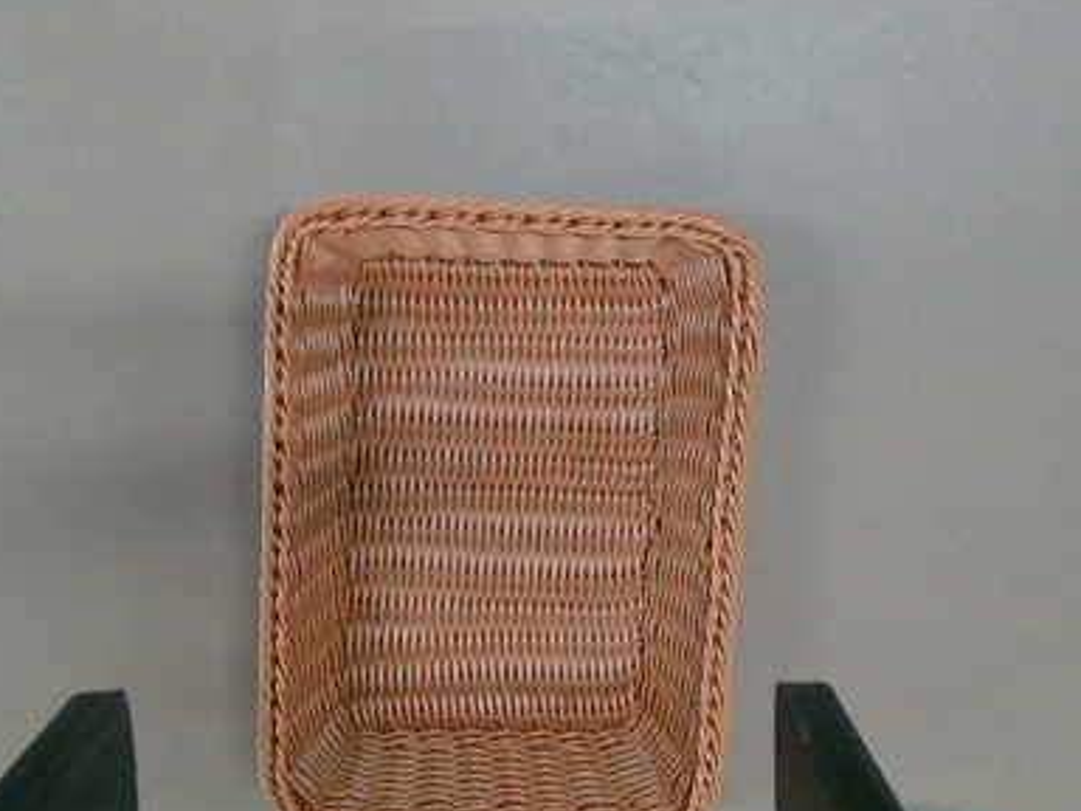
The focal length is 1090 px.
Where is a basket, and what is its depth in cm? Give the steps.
Position in the image: (510, 387)
Edges: (264, 516), (737, 530)
Span in pixels = √((737 - 264)² + (530 - 516)²) = 473 px
Real span ≈ 23.9 cm
Distance = focal length · real span / span in pixels = 1090 · 23.9 / 473 = 55.1 cm
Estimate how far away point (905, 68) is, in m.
0.577
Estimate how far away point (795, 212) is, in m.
0.587
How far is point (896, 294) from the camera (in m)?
0.594
